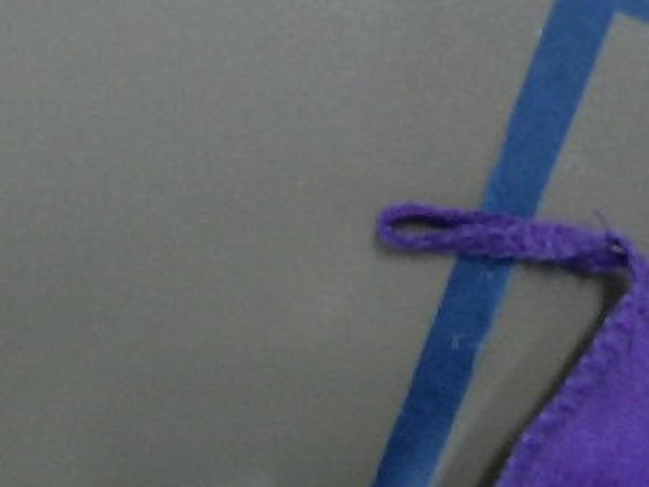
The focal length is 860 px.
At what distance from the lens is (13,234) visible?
154mm

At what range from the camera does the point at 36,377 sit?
0.521ft

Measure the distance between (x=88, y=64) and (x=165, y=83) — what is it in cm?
1.3

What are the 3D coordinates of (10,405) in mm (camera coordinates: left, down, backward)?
(55, 29, -160)

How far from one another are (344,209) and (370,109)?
18 millimetres

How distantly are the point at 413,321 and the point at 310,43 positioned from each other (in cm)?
5.0

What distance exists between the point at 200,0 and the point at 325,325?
58 millimetres

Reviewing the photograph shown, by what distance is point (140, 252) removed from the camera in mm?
152

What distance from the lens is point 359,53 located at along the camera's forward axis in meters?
0.142

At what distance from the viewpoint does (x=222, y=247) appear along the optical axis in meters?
0.151

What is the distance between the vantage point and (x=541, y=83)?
5.48 inches

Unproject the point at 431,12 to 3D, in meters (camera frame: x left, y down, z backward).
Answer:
(-0.017, -0.038, -0.139)

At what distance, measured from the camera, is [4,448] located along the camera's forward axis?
162 mm

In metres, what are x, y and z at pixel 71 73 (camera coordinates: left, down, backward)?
(0.041, -0.028, -0.147)

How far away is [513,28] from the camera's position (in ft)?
0.453

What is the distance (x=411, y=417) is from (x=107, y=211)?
0.063 metres

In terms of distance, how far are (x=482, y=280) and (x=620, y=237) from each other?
0.081ft

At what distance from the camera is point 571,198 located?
0.143 meters
